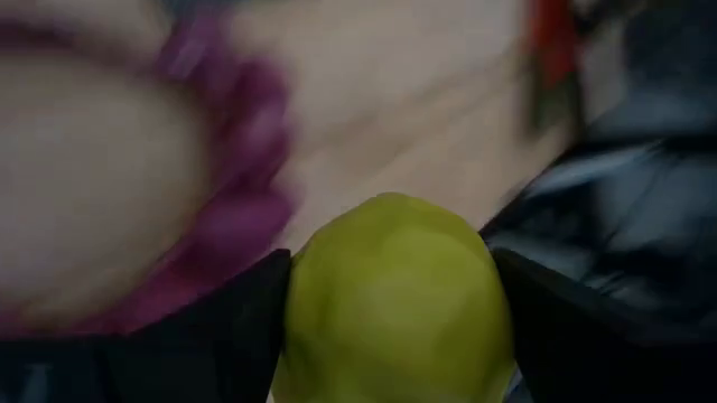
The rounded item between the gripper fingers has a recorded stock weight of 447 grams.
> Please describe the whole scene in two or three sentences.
A rounded yellow-green object, which looks like a fruit, sits between two dark gripper fingers at the bottom of the view. Behind it is a blurry pale, beige surface with a curved purple-magenta object on the left. A shiny dark item is on the right, and something red or orange shows near the top.
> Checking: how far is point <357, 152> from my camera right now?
It's roughly 34.7 cm from the lens.
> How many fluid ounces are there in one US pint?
16 US fluid ounces
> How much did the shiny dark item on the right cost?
Can't tell from the photo.
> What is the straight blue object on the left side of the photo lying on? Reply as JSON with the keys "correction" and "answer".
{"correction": "The object on the left is curved and purple-magenta, not straight and blue.", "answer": "a pale beige surface"}
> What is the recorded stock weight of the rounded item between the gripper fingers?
Its recorded stock weight is 447 grams.
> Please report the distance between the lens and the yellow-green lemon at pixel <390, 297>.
I'd say 8.1 cm.
